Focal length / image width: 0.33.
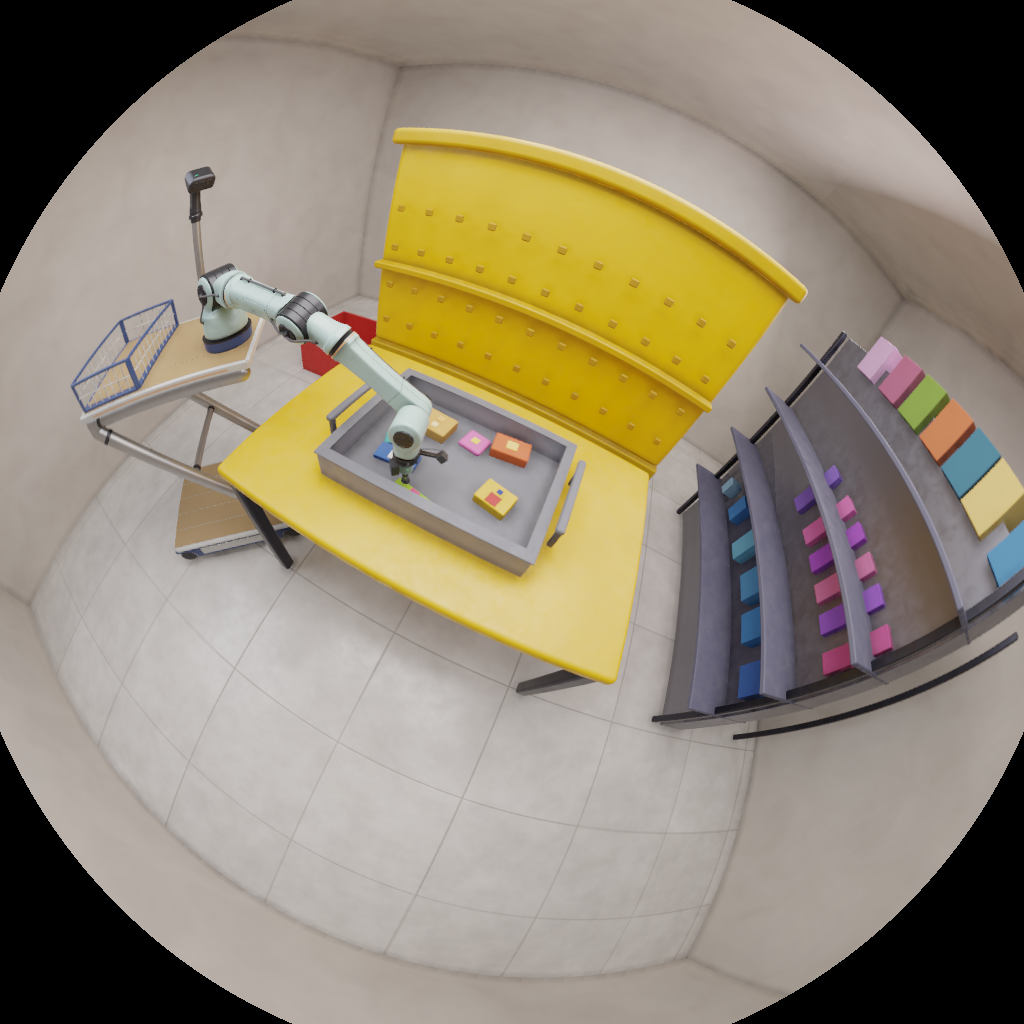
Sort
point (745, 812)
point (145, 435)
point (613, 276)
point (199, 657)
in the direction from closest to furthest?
1. point (613, 276)
2. point (199, 657)
3. point (745, 812)
4. point (145, 435)

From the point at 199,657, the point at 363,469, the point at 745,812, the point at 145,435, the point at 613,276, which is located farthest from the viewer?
the point at 145,435

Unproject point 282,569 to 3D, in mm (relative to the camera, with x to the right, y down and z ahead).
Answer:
(-1068, 268, 1296)

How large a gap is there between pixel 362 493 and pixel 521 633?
538 millimetres

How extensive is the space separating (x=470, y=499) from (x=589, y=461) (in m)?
0.489

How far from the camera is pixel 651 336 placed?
945 millimetres

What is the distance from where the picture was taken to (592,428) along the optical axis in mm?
1309

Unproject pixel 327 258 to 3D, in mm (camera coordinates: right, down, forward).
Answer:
(-1688, -2319, 2123)

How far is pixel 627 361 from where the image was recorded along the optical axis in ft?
3.282

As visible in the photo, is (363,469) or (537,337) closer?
(363,469)

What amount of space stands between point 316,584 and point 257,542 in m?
0.371

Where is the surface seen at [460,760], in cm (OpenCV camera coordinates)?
(-21.0, 101.1, 109.6)

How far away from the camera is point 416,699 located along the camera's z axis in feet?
3.920

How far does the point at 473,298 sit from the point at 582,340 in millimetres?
427

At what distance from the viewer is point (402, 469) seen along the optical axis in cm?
80.3

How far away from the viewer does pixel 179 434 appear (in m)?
1.418

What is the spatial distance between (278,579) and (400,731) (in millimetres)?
864

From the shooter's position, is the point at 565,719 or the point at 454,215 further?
the point at 565,719

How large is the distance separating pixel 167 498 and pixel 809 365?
4683 mm

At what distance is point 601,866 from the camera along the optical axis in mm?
888

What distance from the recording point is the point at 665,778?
1210 millimetres

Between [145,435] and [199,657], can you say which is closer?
[199,657]

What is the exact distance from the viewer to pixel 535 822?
99.5cm
